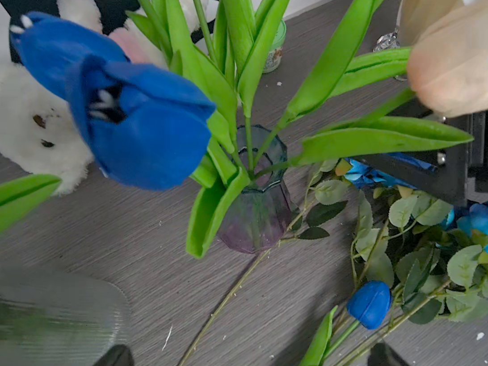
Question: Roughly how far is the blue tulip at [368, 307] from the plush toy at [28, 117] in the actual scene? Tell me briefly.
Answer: About 38.8 cm apart.

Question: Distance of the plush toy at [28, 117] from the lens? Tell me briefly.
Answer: About 31.3 cm from the camera.

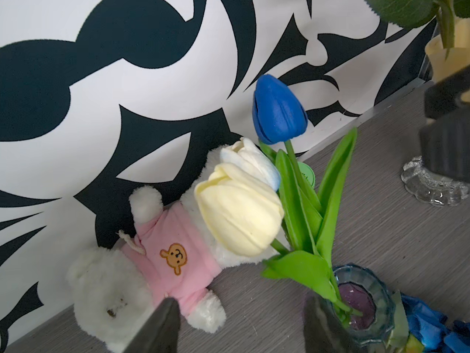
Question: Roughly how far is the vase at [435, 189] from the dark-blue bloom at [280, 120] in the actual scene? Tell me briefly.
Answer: About 38.6 cm apart.

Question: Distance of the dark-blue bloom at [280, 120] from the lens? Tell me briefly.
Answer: About 14.4 cm from the camera.

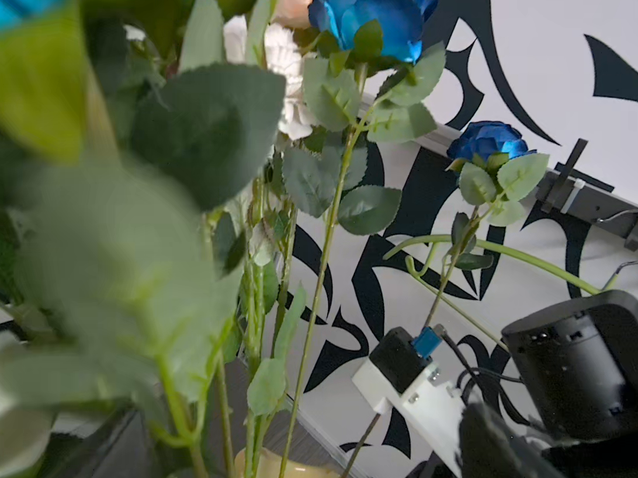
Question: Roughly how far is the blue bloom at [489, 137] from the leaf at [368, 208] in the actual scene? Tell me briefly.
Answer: About 18.5 cm apart.

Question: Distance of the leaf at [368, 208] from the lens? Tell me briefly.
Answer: About 24.2 cm from the camera.

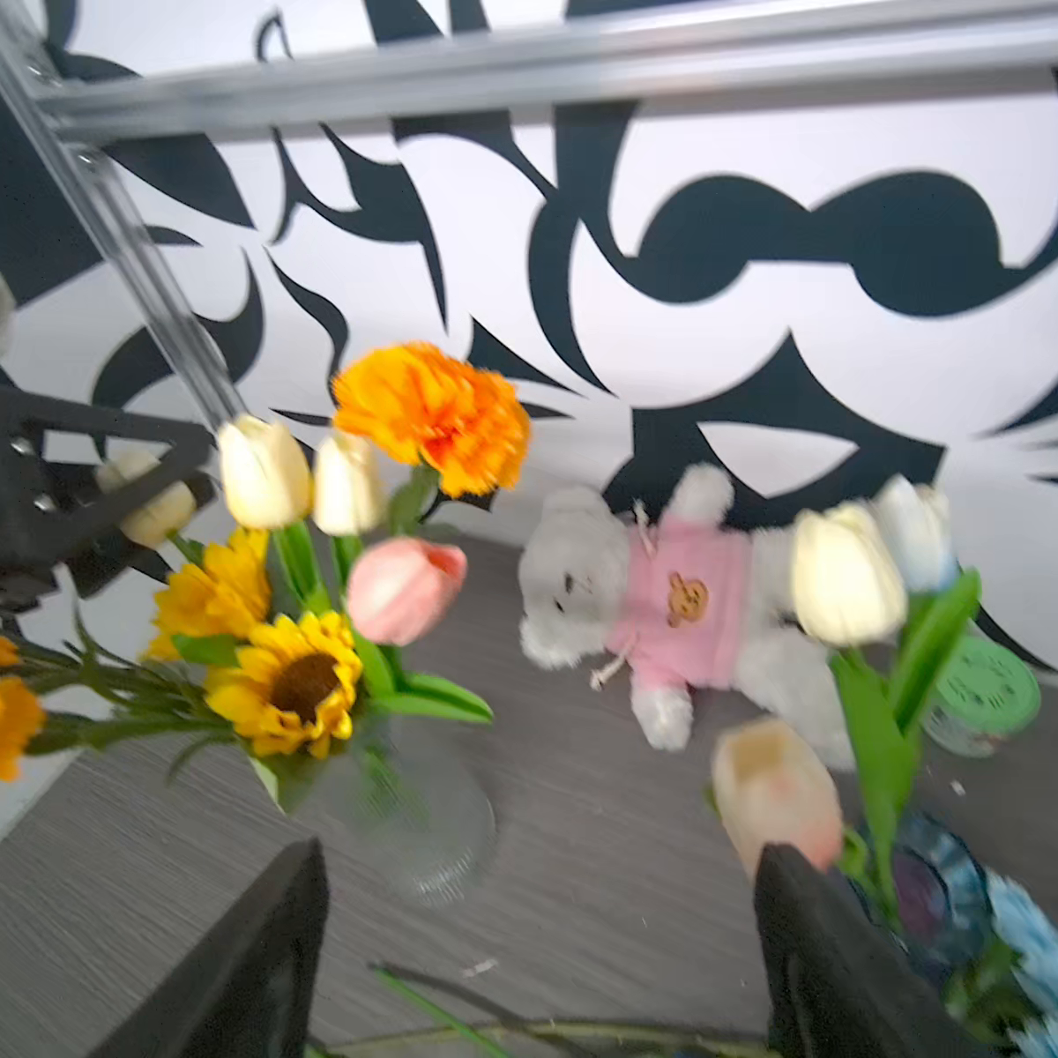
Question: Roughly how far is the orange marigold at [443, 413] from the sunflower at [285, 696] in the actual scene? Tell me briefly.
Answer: About 14.2 cm apart.

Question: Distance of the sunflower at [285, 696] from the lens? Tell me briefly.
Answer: About 26.5 cm from the camera.

